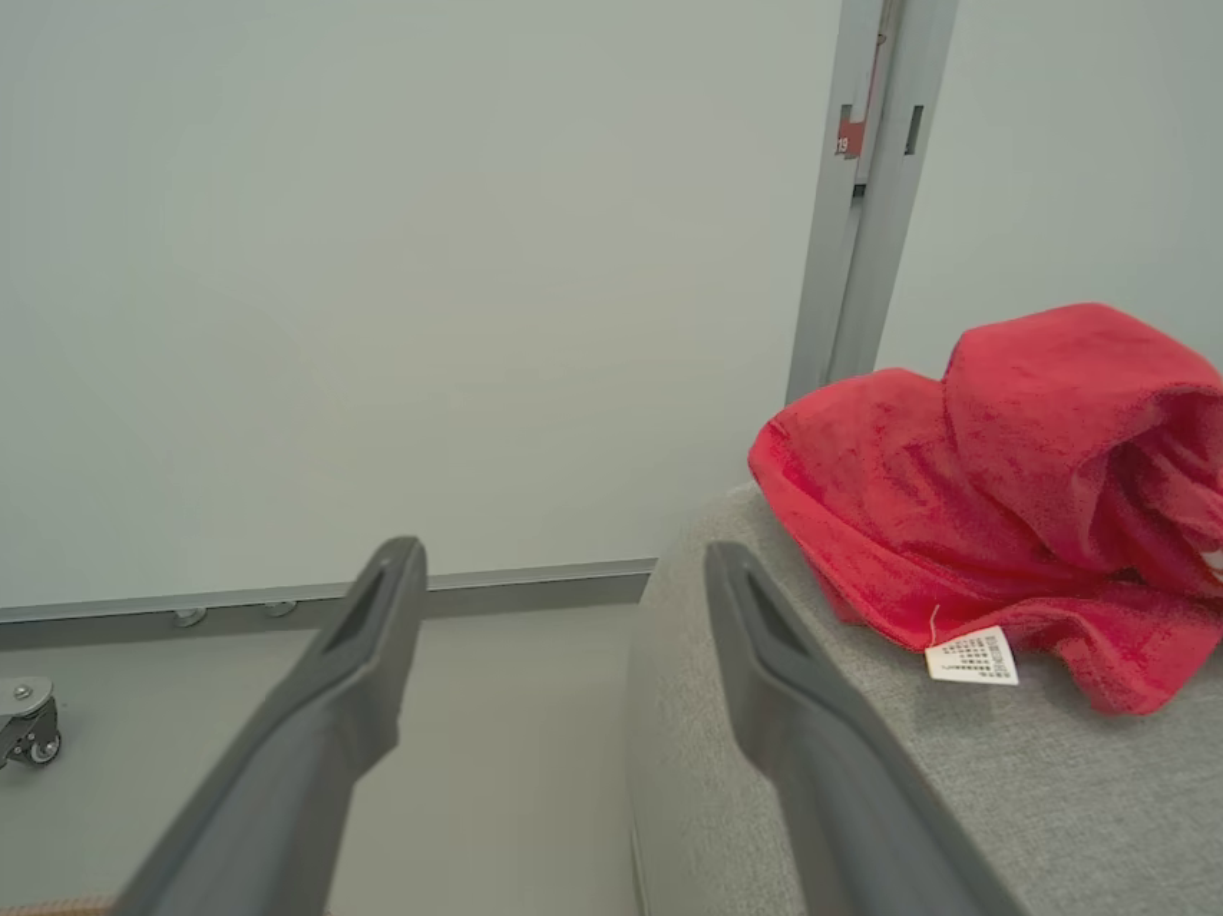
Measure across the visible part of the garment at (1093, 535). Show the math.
Real span ≈ 13.5 cm
Endpoints: (1012, 322), (1159, 705)
Apparent span = √((1159 - 1012)² + (705 - 322)²) = 410 px
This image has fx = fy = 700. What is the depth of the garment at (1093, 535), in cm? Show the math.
Depth = focal length × real span / apparent span = 700 × 13.5 / 410 = 23.0 cm
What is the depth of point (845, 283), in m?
0.616
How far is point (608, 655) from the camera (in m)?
0.747
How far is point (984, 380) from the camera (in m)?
0.238
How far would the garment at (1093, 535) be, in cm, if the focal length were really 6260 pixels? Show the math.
Depth = focal length × real span / apparent span = 6260 × 13.5 / 410 = 206.1 cm
